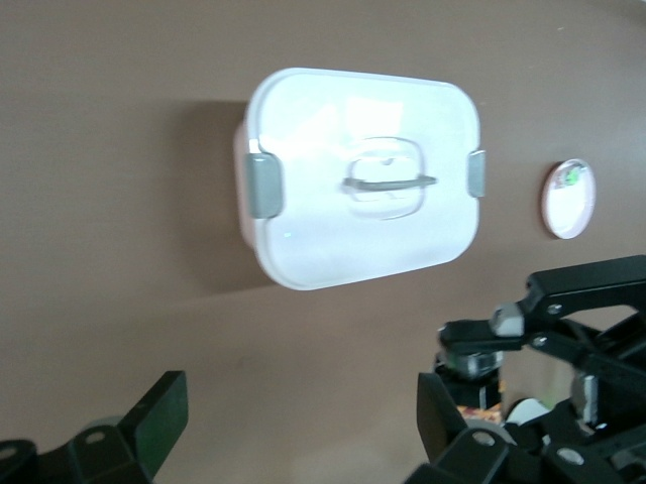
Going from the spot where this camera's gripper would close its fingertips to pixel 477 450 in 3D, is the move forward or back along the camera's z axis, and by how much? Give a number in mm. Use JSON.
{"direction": "back", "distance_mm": 65}

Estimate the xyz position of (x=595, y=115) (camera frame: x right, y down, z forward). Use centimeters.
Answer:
(63.1, -30.8, 91.0)

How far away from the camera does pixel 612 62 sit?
2.993 ft

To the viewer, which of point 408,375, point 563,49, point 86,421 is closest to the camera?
point 86,421

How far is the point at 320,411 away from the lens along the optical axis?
2.118ft

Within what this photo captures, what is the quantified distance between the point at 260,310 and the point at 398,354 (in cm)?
28.5

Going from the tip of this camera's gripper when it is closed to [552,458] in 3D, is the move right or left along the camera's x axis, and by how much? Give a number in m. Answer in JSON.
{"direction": "right", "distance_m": 0.066}

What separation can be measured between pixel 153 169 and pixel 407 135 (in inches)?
12.26

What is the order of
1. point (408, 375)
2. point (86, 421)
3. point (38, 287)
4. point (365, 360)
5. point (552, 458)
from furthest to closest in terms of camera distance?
point (408, 375)
point (365, 360)
point (86, 421)
point (38, 287)
point (552, 458)

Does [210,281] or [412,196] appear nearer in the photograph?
[412,196]

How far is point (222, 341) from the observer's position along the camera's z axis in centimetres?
54.9

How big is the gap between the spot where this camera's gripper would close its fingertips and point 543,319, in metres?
0.123

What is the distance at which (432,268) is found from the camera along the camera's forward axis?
72.2 cm

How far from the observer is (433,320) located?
74.1 centimetres

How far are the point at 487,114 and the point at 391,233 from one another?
41.7 cm

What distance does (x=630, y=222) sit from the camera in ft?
3.468

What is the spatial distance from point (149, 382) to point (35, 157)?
0.301 metres

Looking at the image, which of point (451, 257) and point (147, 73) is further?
point (451, 257)

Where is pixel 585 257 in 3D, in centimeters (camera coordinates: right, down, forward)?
(65.3, 2.8, 97.4)

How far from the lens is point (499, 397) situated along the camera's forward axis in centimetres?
22.2

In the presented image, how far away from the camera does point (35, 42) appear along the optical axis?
0.408 m

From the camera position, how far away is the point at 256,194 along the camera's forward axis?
0.387m

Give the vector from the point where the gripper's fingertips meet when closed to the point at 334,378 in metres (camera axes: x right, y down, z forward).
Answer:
(0.024, 0.158, 0.485)

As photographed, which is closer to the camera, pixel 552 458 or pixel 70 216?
pixel 552 458

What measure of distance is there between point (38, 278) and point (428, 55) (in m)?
0.648

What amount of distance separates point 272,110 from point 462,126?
0.263m

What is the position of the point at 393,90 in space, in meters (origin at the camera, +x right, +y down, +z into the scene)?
(0.077, -0.181, 0.451)
